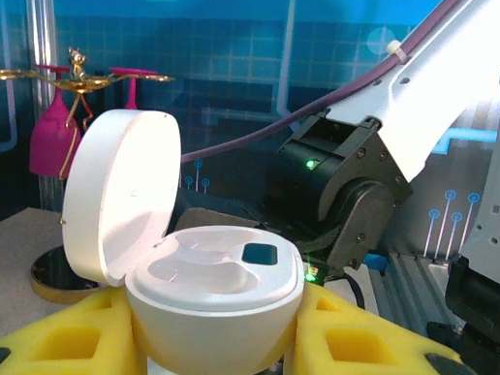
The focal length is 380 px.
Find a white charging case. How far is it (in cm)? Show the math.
Location: (219, 276)
Opposite edges: (77, 149), (277, 360)
Size in the image = √((277 - 77)² + (360 - 149)²) = 291 px
Physical size ≈ 5.9 cm
Depth = focal length · physical size / size in the image = 380 · 5.9 / 291 = 7.7 cm
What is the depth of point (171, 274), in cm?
7.9
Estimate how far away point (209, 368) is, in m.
0.072
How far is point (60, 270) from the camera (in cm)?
55.7
